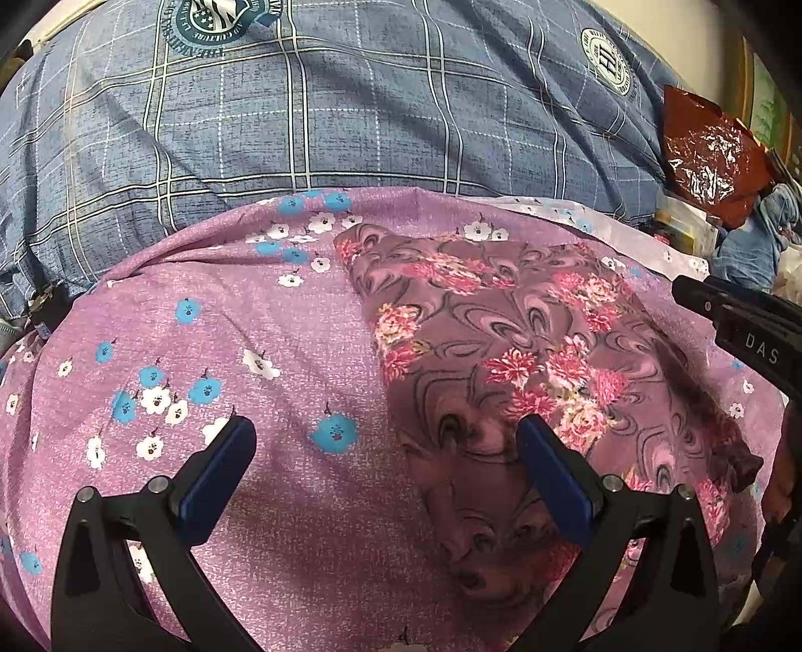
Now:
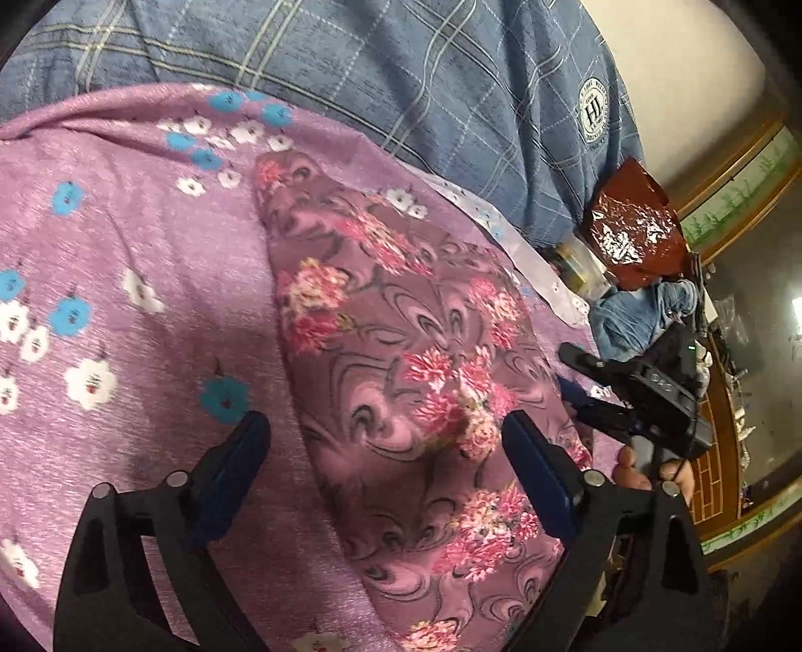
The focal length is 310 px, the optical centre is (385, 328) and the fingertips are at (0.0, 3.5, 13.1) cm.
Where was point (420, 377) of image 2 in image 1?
[501, 378]
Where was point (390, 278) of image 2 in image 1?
[460, 299]
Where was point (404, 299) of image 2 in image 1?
[475, 313]
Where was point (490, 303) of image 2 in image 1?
[581, 293]
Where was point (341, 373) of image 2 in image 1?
[424, 391]
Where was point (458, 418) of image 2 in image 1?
[550, 410]
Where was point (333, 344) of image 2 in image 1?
[414, 368]
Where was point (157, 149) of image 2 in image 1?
[251, 259]
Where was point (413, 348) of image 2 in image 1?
[490, 353]
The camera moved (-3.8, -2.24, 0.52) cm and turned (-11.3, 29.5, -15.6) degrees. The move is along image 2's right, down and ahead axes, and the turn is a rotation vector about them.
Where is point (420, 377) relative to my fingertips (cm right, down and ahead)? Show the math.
Match in image 1: (501, 378)
Lens distortion: small
Corrected for the turn = (501, 378) rotated by (11.3, -29.5, 15.6) degrees = (329, 321)
Parallax in x = 329 − 420 = -91 px
Pixels from centre = 329 − 385 = -56 px
Depth = (focal length × move right − pixels from centre × move ahead) / parallax = (310 × (-3.8) − (-56) × 0.52) / (-91) = (-1178 − (-29.12)) / (-91) = -1148.88 / (-91) = 12.6 cm
Right of the camera = (x − centre x) × depth / focal length = (420 − 385) × 12.6 / 310 = 1.4 cm
Down from the camera = (y − centre y) × depth / focal length = (377 − 328) × 12.6 / 310 = 2.0 cm
Offset = (right, down, depth) − fingertips = (1.4, 2.0, 12.6) − (0.0, 3.5, 13.1) = (1.4, -1.5, -0.5) cm
Between the fingers? maybe
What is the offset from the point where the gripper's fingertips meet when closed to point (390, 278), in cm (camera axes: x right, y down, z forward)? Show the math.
Match in image 1: (460, 299)
Lens distortion: small
Corrected for the turn = (460, 299) rotated by (11.3, -29.5, 15.6) degrees = (312, 234)
Parallax in x = 312 − 390 = -78 px
Pixels from centre = 312 − 385 = -73 px
Depth = (focal length × move right − pixels from centre × move ahead) / parallax = (310 × (-3.8) − (-73) × 0.52) / (-78) = (-1178 − (-37.96)) / (-78) = -1140.04 / (-78) = 14.6 cm
Right of the camera = (x − centre x) × depth / focal length = (390 − 385) × 14.6 / 310 = 0.2 cm
Down from the camera = (y − centre y) × depth / focal length = (278 − 328) × 14.6 / 310 = -2.4 cm
Offset = (right, down, depth) − fingertips = (0.2, -2.4, 14.6) − (0.0, 3.5, 13.1) = (0.2, -5.9, 1.5) cm
Between the fingers? no
